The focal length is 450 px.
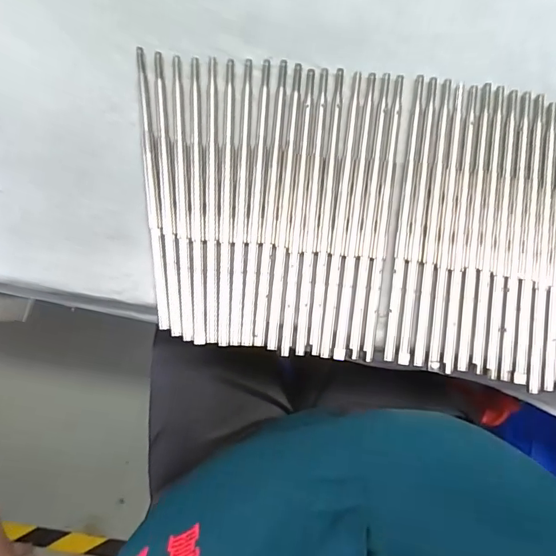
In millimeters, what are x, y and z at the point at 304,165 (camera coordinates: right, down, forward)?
(19, -83, 334)

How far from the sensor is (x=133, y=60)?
1.133 ft

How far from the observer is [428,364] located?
0.315m

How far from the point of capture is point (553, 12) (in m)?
0.349

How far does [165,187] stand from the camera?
33.2cm

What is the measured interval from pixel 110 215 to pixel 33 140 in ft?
0.277

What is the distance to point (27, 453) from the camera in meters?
0.417

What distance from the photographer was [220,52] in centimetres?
34.6

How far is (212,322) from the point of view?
0.319 metres

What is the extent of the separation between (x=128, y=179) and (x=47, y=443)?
0.273 meters

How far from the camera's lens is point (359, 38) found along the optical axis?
1.149 feet

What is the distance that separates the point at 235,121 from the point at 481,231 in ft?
0.646

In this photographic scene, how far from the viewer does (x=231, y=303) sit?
32.2 cm

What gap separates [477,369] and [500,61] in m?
0.233

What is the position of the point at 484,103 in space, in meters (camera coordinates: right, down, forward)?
(0.154, -0.131, 0.340)

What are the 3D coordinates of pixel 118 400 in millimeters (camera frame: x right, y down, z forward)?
(-172, 131, 489)

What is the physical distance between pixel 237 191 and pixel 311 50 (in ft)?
0.411

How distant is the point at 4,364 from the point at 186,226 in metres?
0.219
